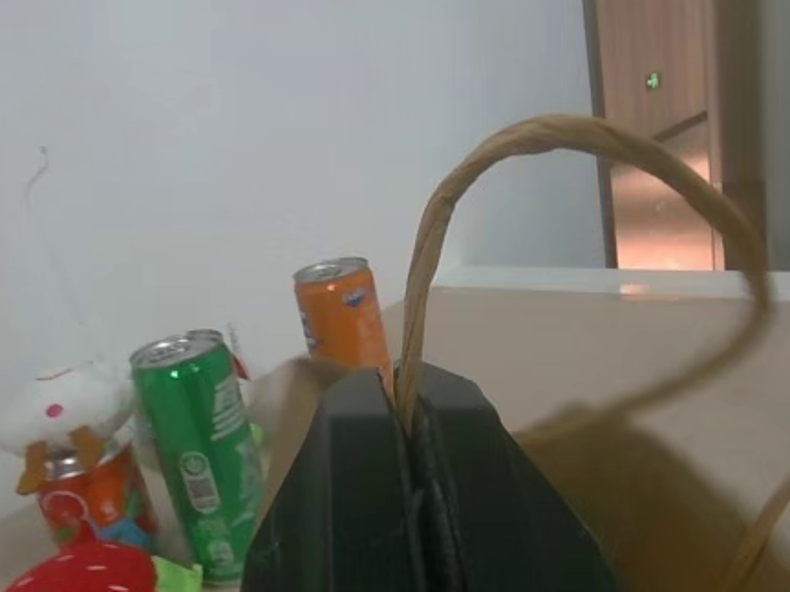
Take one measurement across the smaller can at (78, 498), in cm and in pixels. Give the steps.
True size ~ 6.2 cm
Edges: (39, 498), (147, 498)
Size in pixels = 147 - 39 = 108 px
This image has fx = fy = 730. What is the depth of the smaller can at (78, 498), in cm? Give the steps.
Distance = focal length * true size / size in pixels = 730 * 6.2 / 108 = 41.9 cm
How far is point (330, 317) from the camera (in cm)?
50.0
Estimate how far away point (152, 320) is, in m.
0.64
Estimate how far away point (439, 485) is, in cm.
6.7
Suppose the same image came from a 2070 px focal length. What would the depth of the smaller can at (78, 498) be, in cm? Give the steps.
Distance = focal length * true size / size in pixels = 2070 * 6.2 / 108 = 118.8 cm
